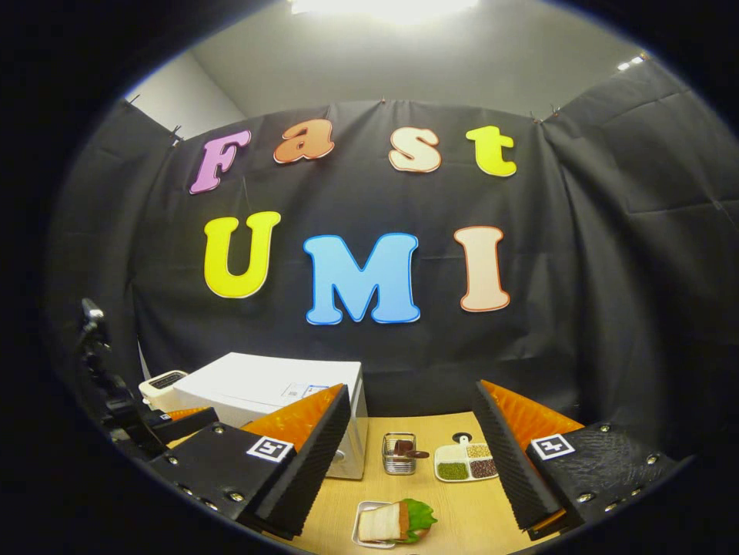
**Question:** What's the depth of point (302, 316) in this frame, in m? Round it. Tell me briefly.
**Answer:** Relative to the camera, point (302, 316) sits at a depth of 0.73 m.

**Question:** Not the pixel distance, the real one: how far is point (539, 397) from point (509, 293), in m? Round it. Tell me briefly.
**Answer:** Between point (539, 397) and point (509, 293), the distance is 0.44 m.

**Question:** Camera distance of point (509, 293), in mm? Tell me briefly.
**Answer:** The estimated depth of point (509, 293) from the camera is 694 mm.

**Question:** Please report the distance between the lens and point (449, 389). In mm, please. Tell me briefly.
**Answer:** Looking through the camera, point (449, 389) is about 671 mm away.

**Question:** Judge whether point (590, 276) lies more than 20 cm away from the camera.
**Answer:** yes

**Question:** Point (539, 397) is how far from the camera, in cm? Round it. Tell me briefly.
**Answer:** Measured from the camera, point (539, 397) is 59 cm away.

